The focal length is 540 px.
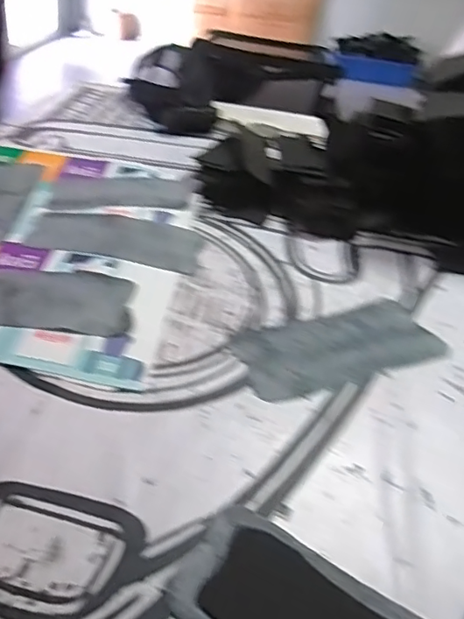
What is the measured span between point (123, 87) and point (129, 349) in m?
0.846

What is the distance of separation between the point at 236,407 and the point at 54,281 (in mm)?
257

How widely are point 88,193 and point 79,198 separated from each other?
0.058 feet

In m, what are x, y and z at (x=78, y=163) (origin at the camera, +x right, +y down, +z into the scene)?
(-0.249, -0.237, 0.845)

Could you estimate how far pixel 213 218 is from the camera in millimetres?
773

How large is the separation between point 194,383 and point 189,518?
0.451 feet

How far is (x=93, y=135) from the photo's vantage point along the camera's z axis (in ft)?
3.110

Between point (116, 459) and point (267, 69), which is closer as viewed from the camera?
point (116, 459)

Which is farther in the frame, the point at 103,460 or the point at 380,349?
the point at 380,349

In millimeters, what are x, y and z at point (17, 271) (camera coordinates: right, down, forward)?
(-251, -44, 609)

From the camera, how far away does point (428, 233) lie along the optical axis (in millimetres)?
842

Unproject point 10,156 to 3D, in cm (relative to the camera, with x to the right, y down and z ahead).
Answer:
(-35.9, -24.9, 83.3)

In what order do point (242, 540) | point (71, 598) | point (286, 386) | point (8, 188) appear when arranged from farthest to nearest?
point (8, 188)
point (286, 386)
point (242, 540)
point (71, 598)

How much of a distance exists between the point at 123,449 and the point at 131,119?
785 mm

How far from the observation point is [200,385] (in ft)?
1.729

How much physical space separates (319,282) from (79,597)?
455mm

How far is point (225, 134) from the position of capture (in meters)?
0.952

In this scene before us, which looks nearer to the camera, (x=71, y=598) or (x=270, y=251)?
(x=71, y=598)

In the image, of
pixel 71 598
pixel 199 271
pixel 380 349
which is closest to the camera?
pixel 71 598

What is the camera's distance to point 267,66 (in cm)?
168.0

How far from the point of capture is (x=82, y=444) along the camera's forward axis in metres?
0.458

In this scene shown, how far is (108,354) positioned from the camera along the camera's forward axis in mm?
538

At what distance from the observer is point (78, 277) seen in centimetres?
61.8
